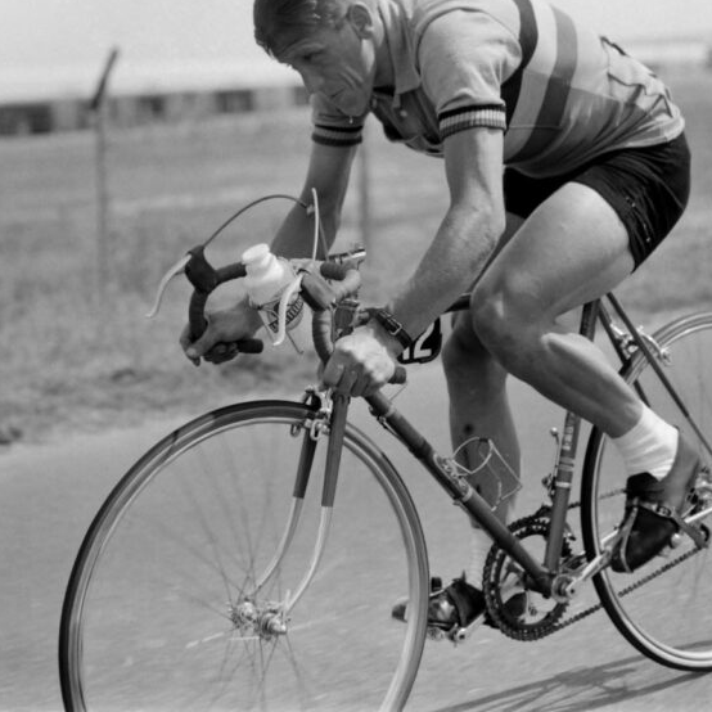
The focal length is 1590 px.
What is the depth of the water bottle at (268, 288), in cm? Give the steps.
Edge pixels: (251, 246), (297, 325)
Actual span: about 19.3 cm
Span in pixels = sqrt((297 - 251)^2 + (325 - 246)^2) = 91 px
Distance = focal length * actual span / span in pixels = 1590 * 19.3 / 91 = 337.2 cm
